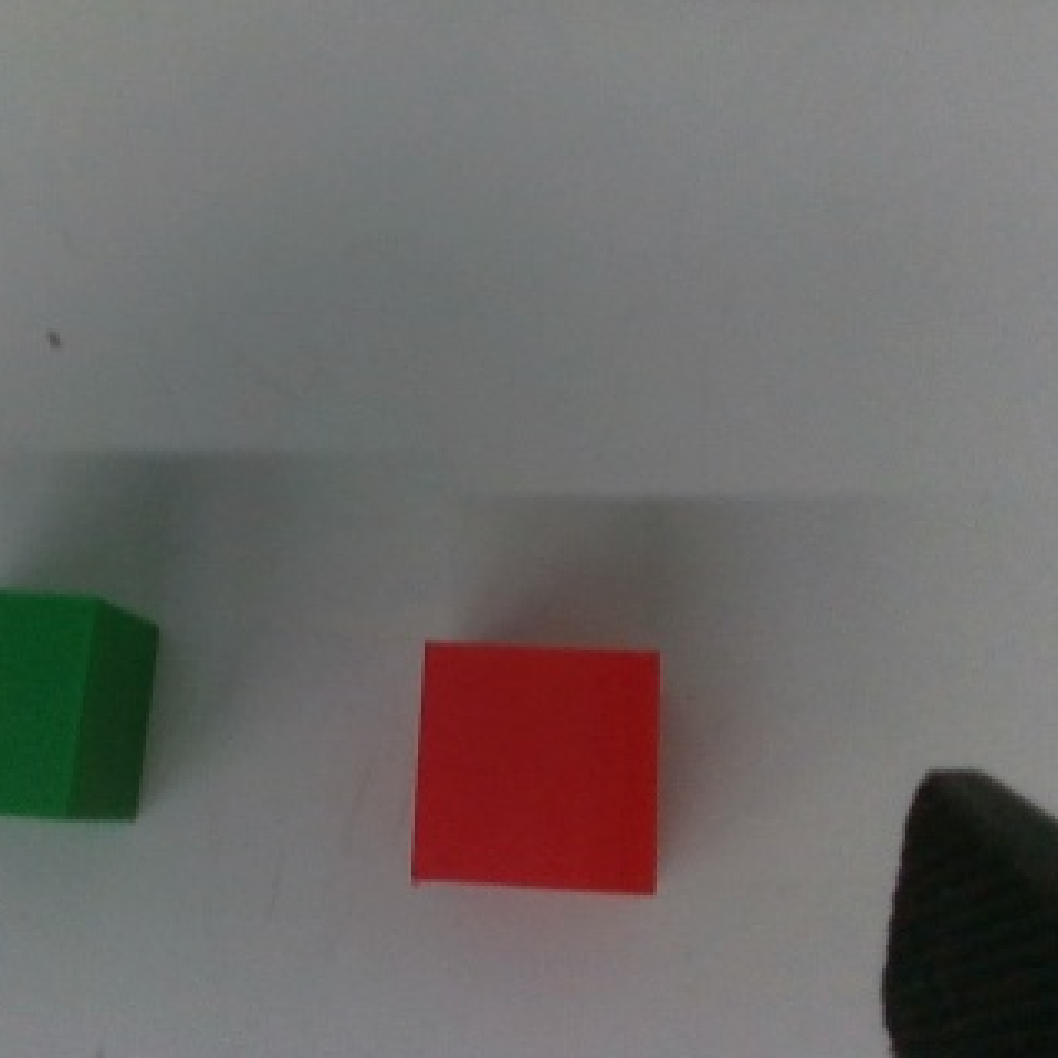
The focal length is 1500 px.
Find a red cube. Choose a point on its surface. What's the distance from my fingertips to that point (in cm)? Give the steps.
Where the fingertips would meet: at (421, 899), depth ≈ 11.9 cm
Red cube: at (538, 724), depth ≈ 29.6 cm
Forward = object depth − fingertip depth = 29.6 − 11.9 = 17.7 cm
Right of the fingertips ≈ 3.4 cm
Down from the fingertips ≈ 1.3 cm
Total distance = √(forward² + right² + down²) = √(17.7² + 3.4² + 1.3²) = 18.1 cm
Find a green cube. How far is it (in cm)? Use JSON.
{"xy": [8, 691], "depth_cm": 31.1}
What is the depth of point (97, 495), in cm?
38.9
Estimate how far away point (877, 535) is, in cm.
35.4
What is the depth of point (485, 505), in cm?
37.1
